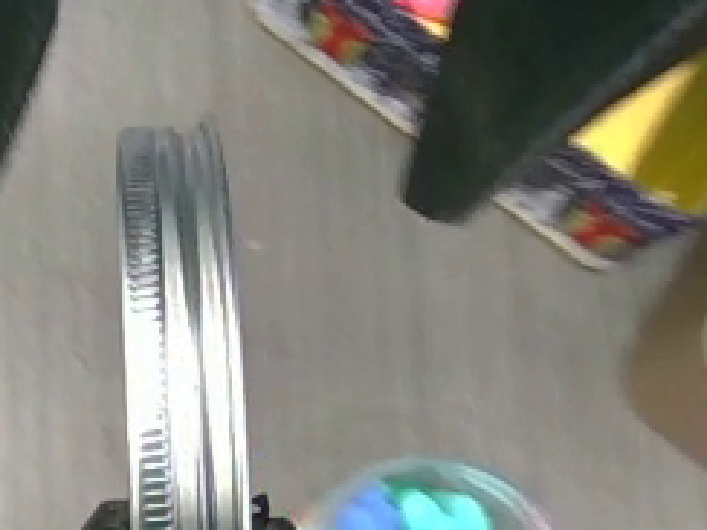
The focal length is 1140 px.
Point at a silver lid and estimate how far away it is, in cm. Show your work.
Location: (183, 383)
Opposite edges: (128, 441), (243, 436)
Size in the image = √((243 − 128)² + (441 − 436)²) = 115 px
Physical size ≈ 1.2 cm
Distance = focal length × physical size / size in the image = 1140 × 1.2 / 115 = 11.9 cm
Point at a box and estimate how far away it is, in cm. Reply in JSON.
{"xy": [334, 39], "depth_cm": 38.2}
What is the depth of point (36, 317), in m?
0.369
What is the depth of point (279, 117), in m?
0.397
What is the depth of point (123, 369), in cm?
37.2
